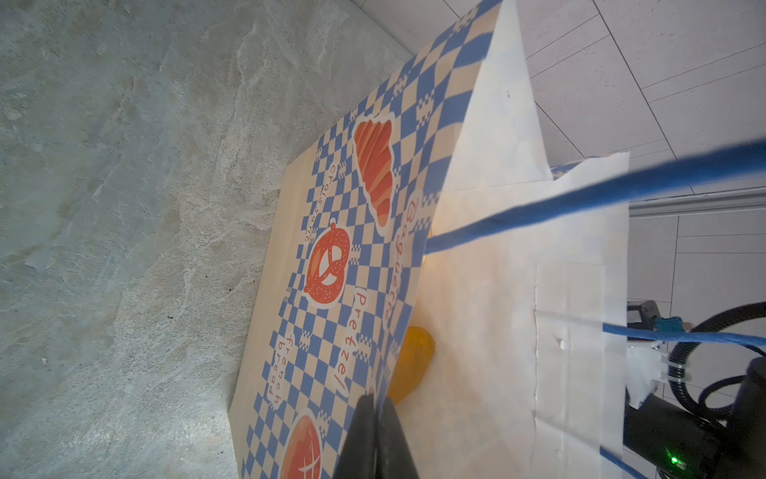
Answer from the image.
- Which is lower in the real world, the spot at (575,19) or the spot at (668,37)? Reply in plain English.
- The spot at (575,19) is lower.
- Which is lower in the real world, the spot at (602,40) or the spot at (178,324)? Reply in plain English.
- The spot at (178,324) is lower.
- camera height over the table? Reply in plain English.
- It's 33 cm up.
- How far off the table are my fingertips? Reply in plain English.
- I'd estimate 25 cm.
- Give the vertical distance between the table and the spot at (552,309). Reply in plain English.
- Its height is 21 cm.
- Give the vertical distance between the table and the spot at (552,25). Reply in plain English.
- Its height is 12 cm.
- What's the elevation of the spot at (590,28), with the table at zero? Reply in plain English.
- It's 16 cm up.
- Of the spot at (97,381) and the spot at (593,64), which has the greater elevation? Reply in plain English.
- It's the spot at (593,64).
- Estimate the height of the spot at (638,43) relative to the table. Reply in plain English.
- Its height is 19 cm.
